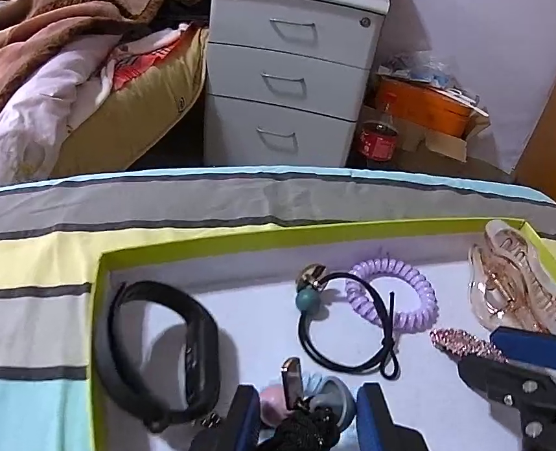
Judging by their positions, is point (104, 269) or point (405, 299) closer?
point (104, 269)

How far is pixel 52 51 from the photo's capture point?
56.6cm

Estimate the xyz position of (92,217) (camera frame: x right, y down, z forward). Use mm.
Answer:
(-123, -9, 245)

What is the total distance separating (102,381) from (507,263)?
21.8 cm

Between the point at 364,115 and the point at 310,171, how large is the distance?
0.84 meters

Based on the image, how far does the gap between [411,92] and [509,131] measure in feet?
1.59

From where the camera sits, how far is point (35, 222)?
23.8cm

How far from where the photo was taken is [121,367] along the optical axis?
0.432ft

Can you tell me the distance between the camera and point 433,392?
175mm

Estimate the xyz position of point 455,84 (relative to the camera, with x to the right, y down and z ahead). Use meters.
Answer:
(0.579, -0.498, 1.190)

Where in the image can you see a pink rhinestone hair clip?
(455, 340)

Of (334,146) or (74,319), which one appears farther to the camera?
(334,146)

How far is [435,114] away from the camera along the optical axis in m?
1.08

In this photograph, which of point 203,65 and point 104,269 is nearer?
point 104,269

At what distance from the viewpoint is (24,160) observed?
17.63 inches

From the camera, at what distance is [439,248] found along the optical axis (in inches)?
9.63

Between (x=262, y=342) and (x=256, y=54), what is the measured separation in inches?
32.82

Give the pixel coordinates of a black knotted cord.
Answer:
(298, 441)

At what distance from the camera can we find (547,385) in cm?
12.9
